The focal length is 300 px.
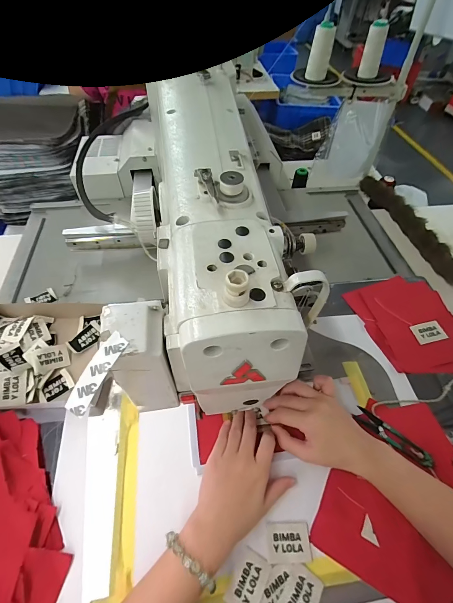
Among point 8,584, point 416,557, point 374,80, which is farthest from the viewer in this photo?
point 374,80

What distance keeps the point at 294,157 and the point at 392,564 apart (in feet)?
4.835

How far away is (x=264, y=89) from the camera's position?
61.74 inches

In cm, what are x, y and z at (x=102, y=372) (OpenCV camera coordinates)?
(-8.4, 4.8, 20.4)

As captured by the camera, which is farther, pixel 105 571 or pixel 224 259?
pixel 105 571

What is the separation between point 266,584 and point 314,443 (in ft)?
0.491

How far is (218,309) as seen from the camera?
0.218 m

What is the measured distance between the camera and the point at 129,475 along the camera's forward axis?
378 mm

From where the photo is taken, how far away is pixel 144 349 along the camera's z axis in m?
0.211

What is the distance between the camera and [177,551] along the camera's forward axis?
291mm

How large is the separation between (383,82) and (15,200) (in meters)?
0.992

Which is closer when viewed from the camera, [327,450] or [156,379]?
[156,379]

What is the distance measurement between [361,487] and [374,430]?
7.6 cm

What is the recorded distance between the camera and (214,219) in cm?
28.1

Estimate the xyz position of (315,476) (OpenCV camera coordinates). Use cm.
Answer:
(11.2, 22.1, 37.9)

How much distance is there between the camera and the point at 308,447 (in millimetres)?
360

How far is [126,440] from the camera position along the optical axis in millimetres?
402

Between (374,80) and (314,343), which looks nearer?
(314,343)

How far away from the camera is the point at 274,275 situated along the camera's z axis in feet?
0.785

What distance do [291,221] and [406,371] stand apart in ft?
1.099

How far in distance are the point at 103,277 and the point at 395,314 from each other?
576 mm

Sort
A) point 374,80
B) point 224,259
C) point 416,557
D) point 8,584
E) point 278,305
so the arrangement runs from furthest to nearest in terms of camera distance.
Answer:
point 374,80 → point 416,557 → point 8,584 → point 224,259 → point 278,305

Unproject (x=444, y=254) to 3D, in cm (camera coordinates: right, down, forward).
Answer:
(44.2, -9.6, 61.0)
